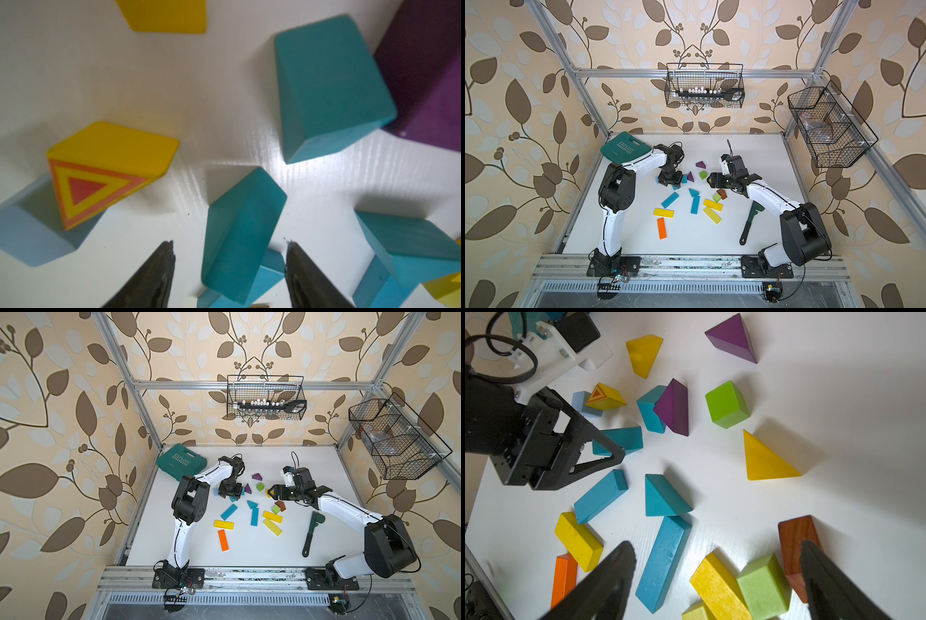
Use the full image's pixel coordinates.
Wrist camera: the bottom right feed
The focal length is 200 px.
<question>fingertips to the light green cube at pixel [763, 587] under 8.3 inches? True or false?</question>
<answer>true</answer>
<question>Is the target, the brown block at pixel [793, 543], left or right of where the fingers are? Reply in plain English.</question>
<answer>The side of the gripper that the brown block at pixel [793, 543] is on is the right.</answer>
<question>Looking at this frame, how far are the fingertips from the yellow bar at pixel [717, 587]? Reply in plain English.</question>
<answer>The yellow bar at pixel [717, 587] lies roughly 4.6 inches from the fingertips.</answer>
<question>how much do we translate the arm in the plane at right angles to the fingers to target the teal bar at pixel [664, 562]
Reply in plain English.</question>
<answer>The end effector points straight at the teal bar at pixel [664, 562] after shifting 2.1 inches left and 4.5 inches down.</answer>
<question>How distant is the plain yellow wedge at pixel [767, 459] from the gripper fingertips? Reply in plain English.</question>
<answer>The separation between the fingertips and the plain yellow wedge at pixel [767, 459] measures 3.6 inches.</answer>
